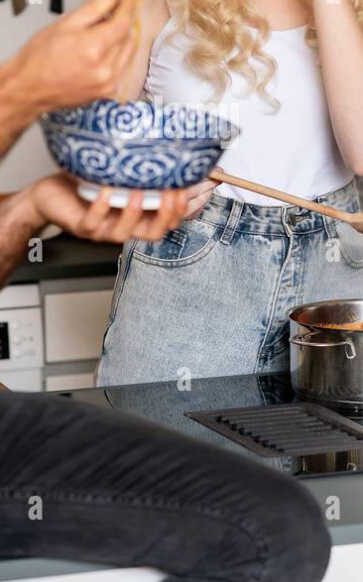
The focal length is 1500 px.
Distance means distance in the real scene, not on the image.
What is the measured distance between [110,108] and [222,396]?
0.56m

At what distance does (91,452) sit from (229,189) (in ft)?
2.30

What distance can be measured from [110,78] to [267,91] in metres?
0.85

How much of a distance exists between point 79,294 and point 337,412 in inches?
45.4

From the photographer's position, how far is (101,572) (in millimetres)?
1276

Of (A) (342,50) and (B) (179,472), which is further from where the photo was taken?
(A) (342,50)

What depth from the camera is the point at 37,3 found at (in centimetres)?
304

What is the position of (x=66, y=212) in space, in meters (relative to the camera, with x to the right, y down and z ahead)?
(-0.10, -0.07, 1.33)

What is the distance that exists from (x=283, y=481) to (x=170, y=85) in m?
0.84

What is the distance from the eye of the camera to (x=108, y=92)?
114cm

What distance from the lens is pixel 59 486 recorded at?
124 centimetres

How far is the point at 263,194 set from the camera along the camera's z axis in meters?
1.79

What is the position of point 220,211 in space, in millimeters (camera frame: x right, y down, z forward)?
(49, -100, 1881)

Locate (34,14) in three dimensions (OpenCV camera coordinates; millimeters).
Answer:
(-302, -566, 3041)

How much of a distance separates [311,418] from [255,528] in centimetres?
39

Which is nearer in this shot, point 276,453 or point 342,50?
point 276,453

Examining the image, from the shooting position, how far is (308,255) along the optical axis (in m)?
1.89

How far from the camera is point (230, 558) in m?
1.22

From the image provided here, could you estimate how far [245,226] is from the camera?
1.88 metres

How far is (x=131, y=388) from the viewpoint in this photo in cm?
177
